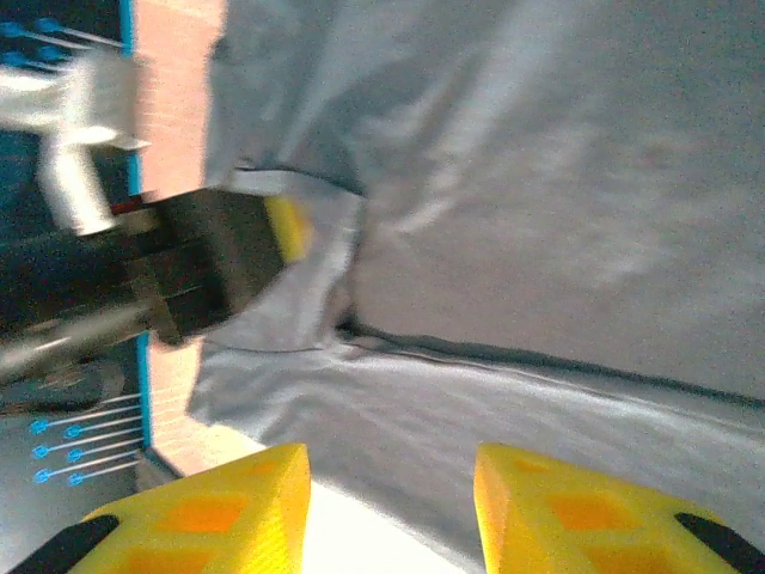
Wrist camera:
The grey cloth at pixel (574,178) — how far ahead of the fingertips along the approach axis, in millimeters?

~142 mm.

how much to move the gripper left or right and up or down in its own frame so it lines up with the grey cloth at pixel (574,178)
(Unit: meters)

Right by 0.083 m; up by 0.025 m.

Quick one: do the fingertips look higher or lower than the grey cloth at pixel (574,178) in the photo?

Lower.

